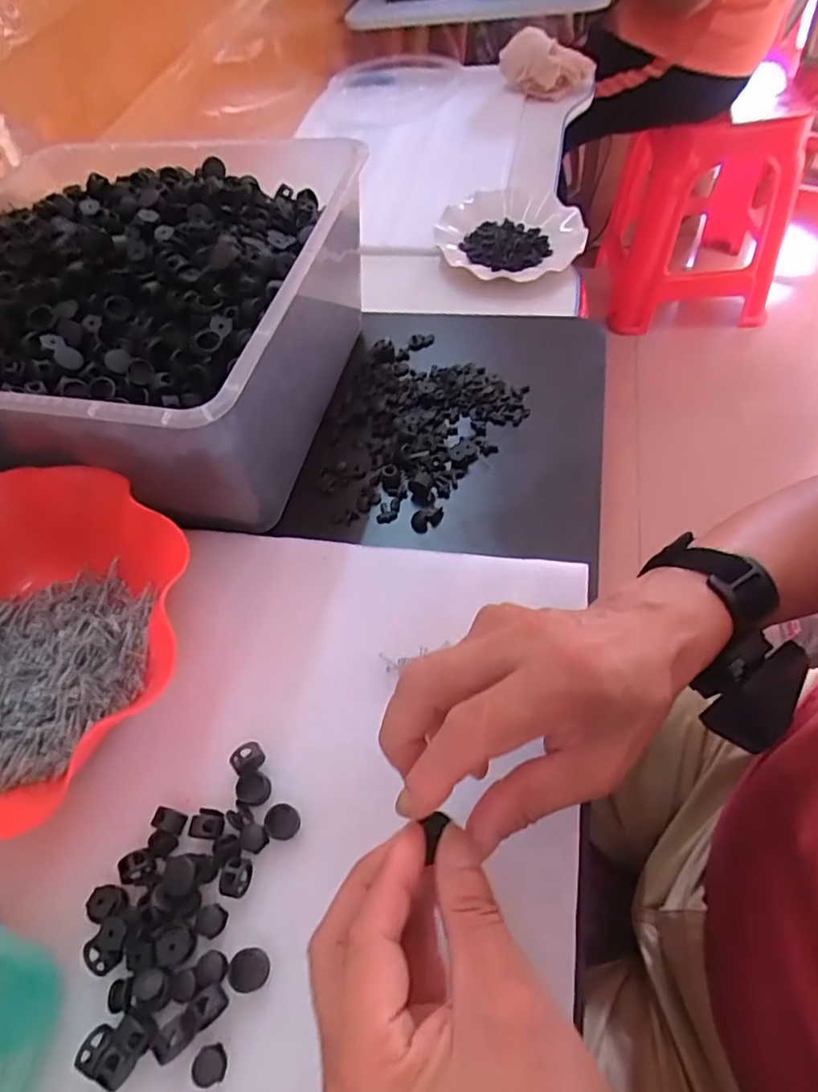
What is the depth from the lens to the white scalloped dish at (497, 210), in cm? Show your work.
Edge pixels: (434, 227), (587, 239)
Actual span across the view ≈ 19.6 cm
Span in the image = √((587 - 434)² + (239 - 227)²) = 153 px
Focal length ≈ 590 px
Distance = focal length · actual span / span in the image = 590 · 19.6 / 153 = 75.6 cm
